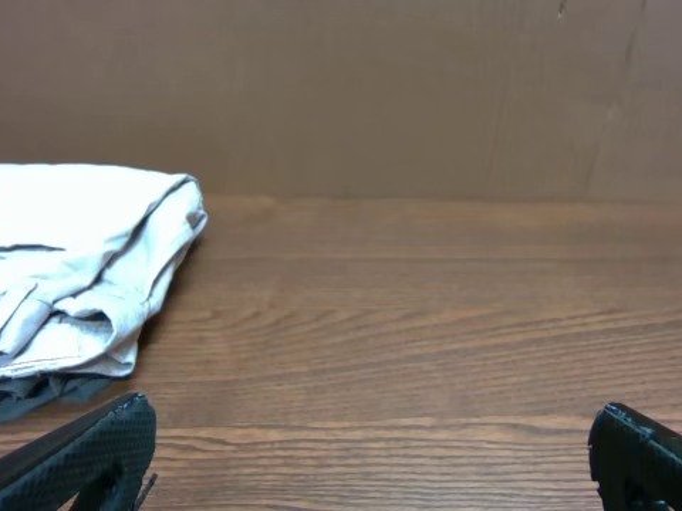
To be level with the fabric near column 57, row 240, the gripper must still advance 0.251 m.
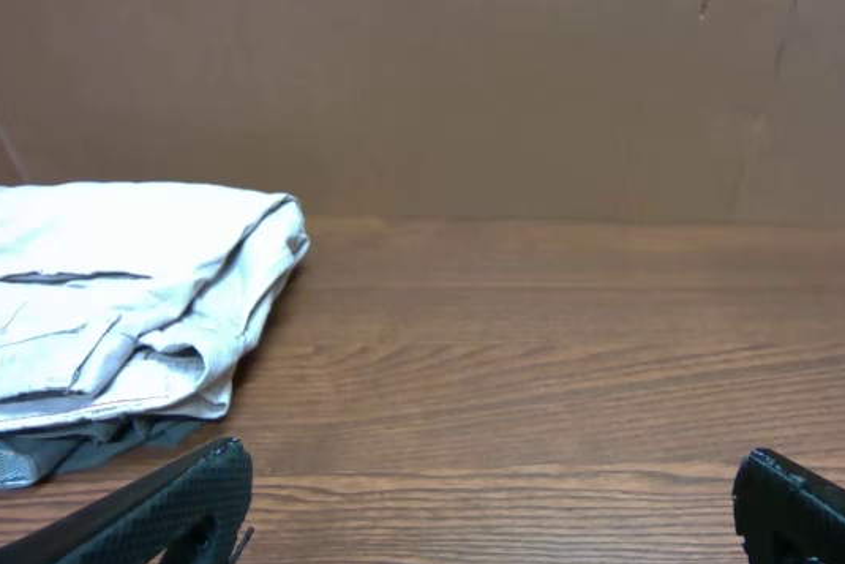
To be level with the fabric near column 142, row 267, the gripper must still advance 0.250 m.
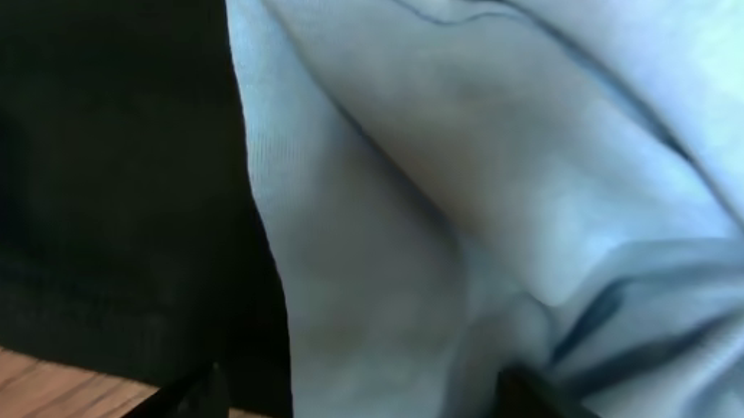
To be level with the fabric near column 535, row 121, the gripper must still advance 0.024 m.
